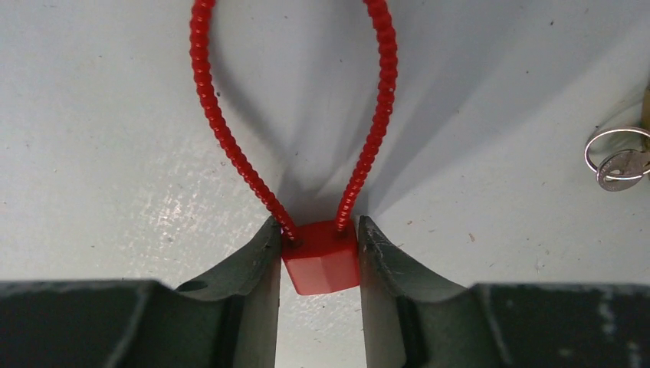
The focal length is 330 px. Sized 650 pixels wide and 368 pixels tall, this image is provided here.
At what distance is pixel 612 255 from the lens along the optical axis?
181 mm

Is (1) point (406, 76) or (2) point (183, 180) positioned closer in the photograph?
(1) point (406, 76)

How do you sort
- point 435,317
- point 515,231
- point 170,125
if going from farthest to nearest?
point 515,231 > point 170,125 > point 435,317

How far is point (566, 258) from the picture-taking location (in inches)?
7.10

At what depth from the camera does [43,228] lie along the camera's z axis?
146 millimetres

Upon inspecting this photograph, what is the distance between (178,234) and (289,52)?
0.100 meters

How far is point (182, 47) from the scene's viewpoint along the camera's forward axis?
0.328ft

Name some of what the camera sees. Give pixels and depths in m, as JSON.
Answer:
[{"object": "red plastic tag", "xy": [322, 264], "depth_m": 0.139}]

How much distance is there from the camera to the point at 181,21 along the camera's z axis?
95 mm

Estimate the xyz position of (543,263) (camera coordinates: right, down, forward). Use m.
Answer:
(0.120, 0.044, 0.182)

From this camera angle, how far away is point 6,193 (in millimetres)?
133

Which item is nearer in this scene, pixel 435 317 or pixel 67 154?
pixel 435 317

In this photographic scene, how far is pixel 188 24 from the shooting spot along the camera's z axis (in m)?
0.096

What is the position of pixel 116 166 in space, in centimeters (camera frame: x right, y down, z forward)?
(-8.2, -0.7, 12.7)

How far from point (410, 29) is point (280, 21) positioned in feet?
0.128

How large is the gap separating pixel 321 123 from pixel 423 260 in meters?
0.099

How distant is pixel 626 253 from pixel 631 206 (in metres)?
0.042

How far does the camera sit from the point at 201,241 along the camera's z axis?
157mm
